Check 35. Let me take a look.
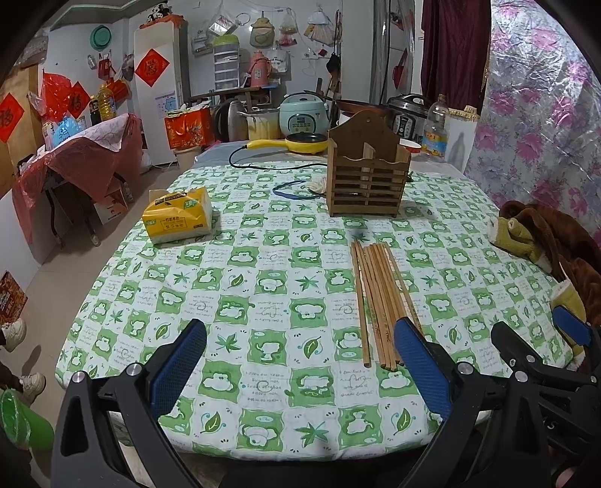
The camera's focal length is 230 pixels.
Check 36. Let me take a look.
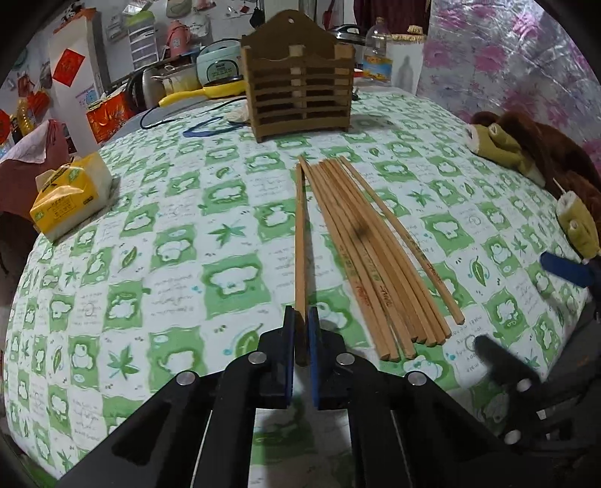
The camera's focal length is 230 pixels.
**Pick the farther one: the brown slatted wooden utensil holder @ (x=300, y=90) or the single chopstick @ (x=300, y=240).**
That would be the brown slatted wooden utensil holder.

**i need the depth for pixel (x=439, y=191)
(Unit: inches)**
I'd estimate 8.5 in.

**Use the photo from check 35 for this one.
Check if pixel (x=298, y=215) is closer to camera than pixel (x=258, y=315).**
no

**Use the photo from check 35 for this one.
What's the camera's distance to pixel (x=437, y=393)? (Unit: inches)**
Pixel (x=437, y=393) sits about 2.5 in away.

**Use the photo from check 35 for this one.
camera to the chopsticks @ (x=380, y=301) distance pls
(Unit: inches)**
Roughly 11.1 in.

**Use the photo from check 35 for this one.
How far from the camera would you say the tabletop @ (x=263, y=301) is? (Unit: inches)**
It's about 11.3 in away.

